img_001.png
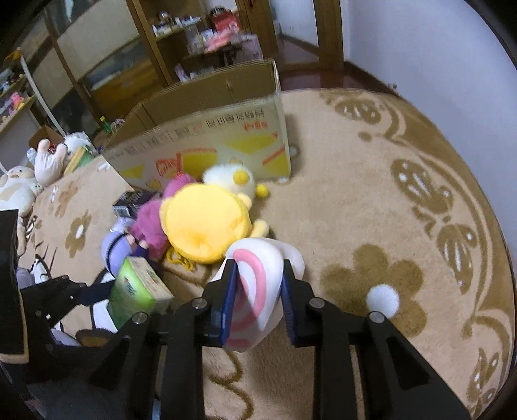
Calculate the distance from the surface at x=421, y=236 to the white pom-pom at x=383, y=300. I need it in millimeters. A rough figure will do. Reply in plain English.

Straight-line distance, the surface at x=421, y=236 to the white pom-pom at x=383, y=300: 87 mm.

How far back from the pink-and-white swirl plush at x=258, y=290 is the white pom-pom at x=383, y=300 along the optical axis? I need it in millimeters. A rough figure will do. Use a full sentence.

Behind the pink-and-white swirl plush at x=258, y=290, at a greater camera distance, sits the white pom-pom at x=383, y=300, by 41 mm.

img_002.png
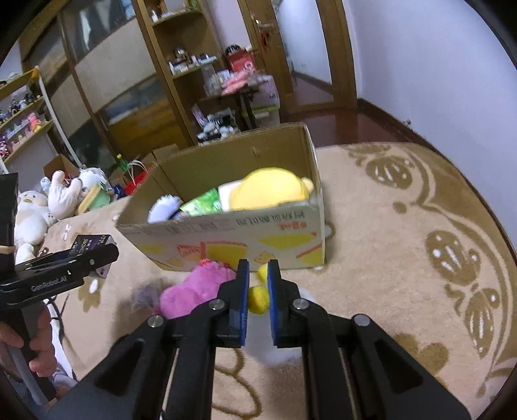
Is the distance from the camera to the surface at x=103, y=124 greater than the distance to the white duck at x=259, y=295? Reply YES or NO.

YES

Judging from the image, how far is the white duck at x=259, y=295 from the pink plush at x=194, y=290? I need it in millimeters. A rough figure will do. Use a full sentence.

From the white duck at x=259, y=295 to the pink plush at x=194, y=290 it is 124 mm.

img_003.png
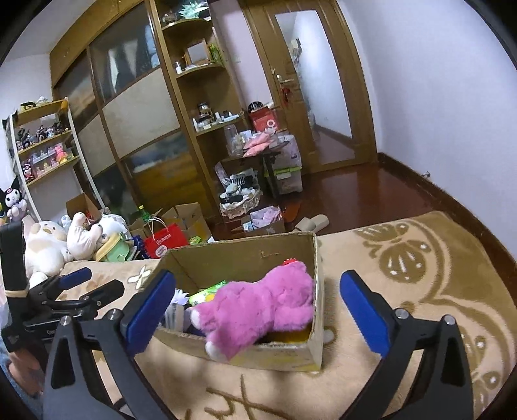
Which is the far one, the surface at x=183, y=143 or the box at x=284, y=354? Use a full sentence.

Looking at the surface at x=183, y=143 and the box at x=284, y=354, the one further back is the surface at x=183, y=143.

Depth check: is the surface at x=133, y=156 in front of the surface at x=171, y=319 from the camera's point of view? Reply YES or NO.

NO

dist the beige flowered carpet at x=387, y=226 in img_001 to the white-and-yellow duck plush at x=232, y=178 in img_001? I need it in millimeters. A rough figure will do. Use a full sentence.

The white-and-yellow duck plush at x=232, y=178 in img_001 lies at a distance from the beige flowered carpet at x=387, y=226 in img_001 of about 173 mm.

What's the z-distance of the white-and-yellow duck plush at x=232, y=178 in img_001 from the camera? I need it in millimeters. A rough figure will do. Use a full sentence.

The white-and-yellow duck plush at x=232, y=178 in img_001 sits 196 mm from the camera.

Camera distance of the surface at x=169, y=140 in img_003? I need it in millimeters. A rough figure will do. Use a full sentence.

The surface at x=169, y=140 in img_003 has a depth from the camera of 1310 mm.

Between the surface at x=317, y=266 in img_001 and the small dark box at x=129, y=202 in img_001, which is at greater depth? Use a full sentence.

Of the surface at x=317, y=266 in img_001 and the small dark box at x=129, y=202 in img_001, the one sitting further away is the small dark box at x=129, y=202 in img_001.

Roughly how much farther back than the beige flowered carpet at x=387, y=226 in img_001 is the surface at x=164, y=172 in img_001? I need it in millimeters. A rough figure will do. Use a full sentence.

The camera's distance to the surface at x=164, y=172 in img_001 is greater than its distance to the beige flowered carpet at x=387, y=226 in img_001 by 53 mm.

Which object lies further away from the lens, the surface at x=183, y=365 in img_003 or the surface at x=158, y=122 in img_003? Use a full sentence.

Of the pair the surface at x=183, y=365 in img_003 and the surface at x=158, y=122 in img_003, the one farther out is the surface at x=158, y=122 in img_003.

